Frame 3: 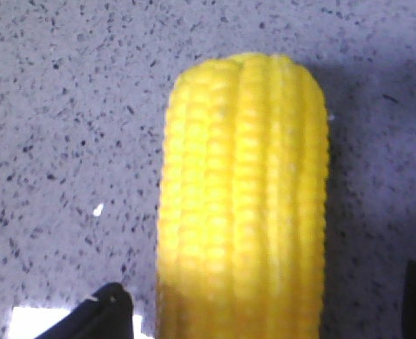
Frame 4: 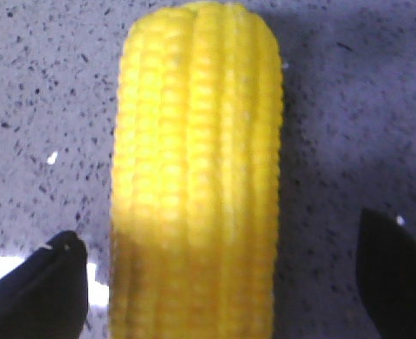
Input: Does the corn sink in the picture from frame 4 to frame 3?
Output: yes
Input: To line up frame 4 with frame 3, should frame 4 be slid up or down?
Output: down
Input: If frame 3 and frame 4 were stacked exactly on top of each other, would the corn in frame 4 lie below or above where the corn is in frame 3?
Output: above
